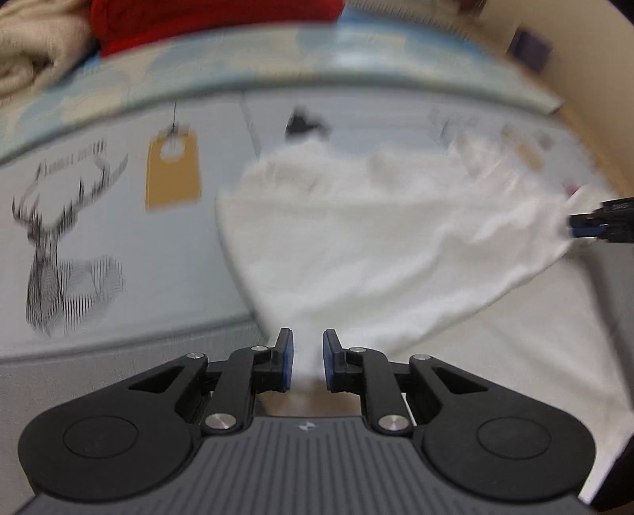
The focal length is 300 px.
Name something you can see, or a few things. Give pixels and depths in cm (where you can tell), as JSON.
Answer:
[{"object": "deer-print sheet", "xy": [79, 238], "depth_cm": 22.5}, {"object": "white garment", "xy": [377, 245]}]

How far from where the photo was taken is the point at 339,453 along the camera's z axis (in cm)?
5.1

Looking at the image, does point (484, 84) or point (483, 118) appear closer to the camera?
point (483, 118)

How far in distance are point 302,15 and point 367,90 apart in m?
0.323

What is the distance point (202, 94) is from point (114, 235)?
0.819 ft

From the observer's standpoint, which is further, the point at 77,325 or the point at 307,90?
the point at 307,90

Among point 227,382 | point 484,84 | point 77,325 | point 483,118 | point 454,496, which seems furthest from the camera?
point 484,84

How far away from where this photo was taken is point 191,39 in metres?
0.441

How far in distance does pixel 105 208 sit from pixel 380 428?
0.303 meters

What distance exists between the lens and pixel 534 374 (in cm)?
21.1

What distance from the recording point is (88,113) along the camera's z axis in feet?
1.005

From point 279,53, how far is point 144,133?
29.5 centimetres

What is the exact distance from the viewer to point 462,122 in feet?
1.383

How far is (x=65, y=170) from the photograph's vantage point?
0.854ft

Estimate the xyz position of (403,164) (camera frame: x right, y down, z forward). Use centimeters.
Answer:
(11.4, -12.2, 33.0)

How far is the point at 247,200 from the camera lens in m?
0.265

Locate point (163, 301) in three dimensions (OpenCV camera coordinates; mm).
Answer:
(-114, 29, 214)

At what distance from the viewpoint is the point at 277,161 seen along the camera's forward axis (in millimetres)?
295
